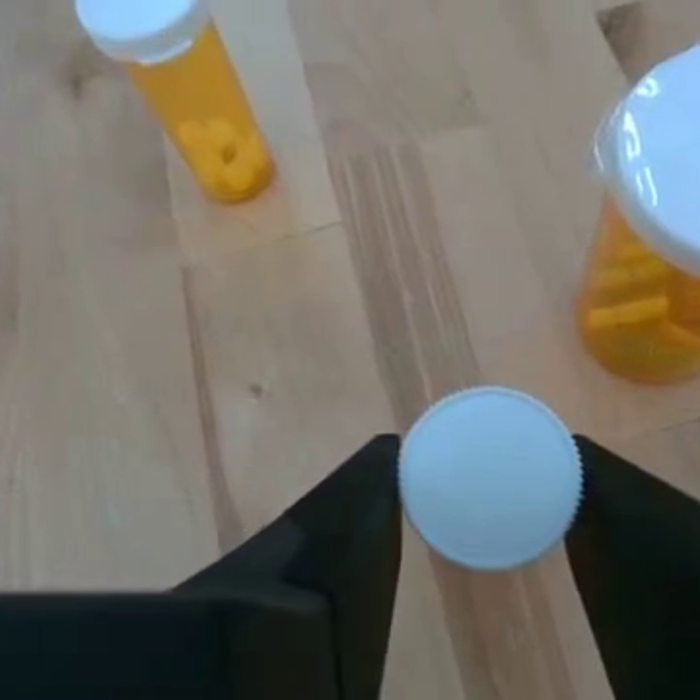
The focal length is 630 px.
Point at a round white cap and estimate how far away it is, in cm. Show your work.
Pixel: (140, 30)
Endpoints: (88, 31), (199, 31)
Size in the image = 199 - 88 = 111 px
Actual size ≈ 2.2 cm
Distance from the camera = focal length × actual size / size in the image = 630 × 2.2 / 111 = 12.5 cm
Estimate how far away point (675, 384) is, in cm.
15.4
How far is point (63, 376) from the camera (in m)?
0.167
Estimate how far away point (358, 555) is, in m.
0.070
